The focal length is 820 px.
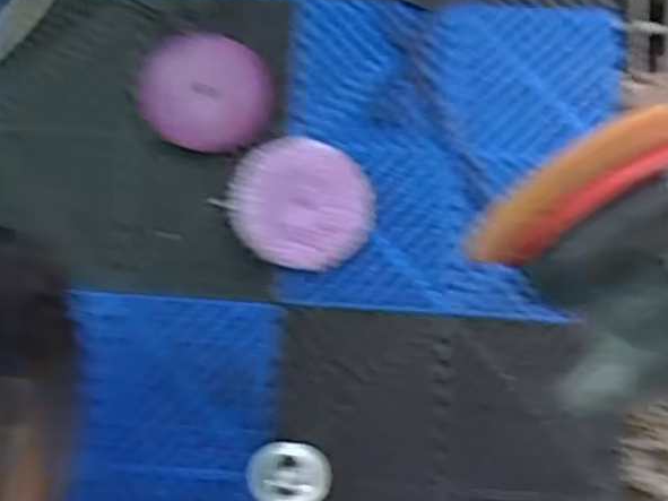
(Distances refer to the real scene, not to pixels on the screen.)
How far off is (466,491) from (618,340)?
525 millimetres

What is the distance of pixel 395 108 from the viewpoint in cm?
101.7

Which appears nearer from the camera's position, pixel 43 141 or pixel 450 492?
pixel 450 492

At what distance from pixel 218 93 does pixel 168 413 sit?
39.1 centimetres

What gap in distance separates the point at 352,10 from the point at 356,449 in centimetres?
54.0

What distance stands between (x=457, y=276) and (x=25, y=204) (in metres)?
0.533

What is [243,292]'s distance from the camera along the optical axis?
96.9 centimetres

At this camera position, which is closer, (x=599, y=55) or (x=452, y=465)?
(x=452, y=465)

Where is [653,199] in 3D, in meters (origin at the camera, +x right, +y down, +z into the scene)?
(0.175, -0.028, 0.450)

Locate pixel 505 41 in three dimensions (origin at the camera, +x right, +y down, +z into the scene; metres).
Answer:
(0.217, -0.265, 1.037)

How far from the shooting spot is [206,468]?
93.2cm

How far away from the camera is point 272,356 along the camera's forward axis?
965mm

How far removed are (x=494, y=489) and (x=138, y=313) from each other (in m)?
0.457

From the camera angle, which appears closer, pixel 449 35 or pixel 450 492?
pixel 450 492

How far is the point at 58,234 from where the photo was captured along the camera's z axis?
99.4cm

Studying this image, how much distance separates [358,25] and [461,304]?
37.5 cm

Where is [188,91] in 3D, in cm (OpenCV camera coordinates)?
(-18.1, -19.7, 101.0)

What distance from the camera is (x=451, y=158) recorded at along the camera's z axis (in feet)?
3.312

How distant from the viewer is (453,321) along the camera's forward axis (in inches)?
38.28

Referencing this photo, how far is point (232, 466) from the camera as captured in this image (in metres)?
0.934

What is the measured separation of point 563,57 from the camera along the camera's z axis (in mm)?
1036
